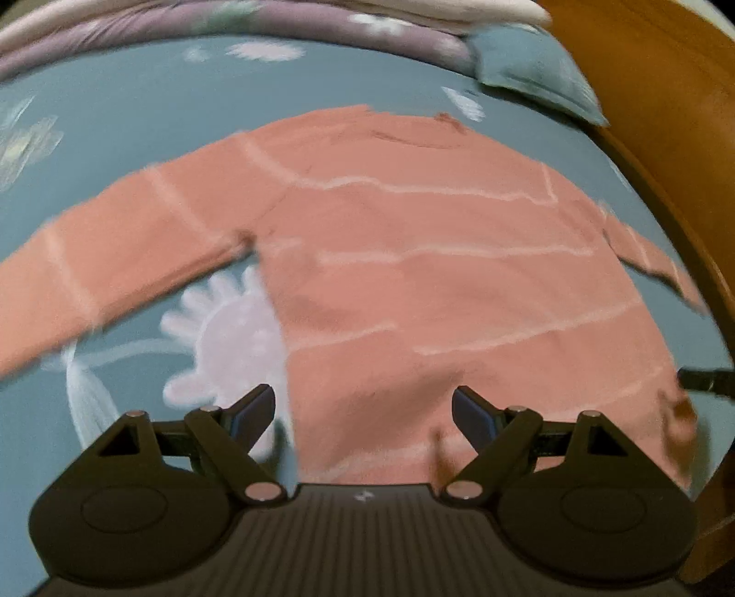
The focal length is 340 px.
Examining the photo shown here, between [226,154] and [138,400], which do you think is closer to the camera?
[138,400]

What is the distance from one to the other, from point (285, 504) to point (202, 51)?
0.72m

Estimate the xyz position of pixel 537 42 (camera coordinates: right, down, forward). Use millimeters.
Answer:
(452, -702, 597)

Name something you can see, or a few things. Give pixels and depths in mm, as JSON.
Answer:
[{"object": "teal bedsheet", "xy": [138, 114], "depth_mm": 309}, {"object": "teal pillow", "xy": [533, 69], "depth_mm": 595}]

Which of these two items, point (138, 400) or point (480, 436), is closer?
point (480, 436)

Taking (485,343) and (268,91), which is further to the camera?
(268,91)

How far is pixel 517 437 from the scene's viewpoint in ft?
0.26

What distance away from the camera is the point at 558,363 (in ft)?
0.85

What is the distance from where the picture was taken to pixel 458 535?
0.162 feet

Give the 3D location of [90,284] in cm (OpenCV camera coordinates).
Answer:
(-19.4, -1.8, 18.4)

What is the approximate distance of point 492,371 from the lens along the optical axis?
0.24 m

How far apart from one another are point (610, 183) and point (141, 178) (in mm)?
857

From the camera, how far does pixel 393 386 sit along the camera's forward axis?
213mm

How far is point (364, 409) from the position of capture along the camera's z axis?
0.20 meters

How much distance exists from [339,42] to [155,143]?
1.841ft

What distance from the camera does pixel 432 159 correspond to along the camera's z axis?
1.226ft

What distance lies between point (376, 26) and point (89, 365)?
83.3cm

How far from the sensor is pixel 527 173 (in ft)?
1.42
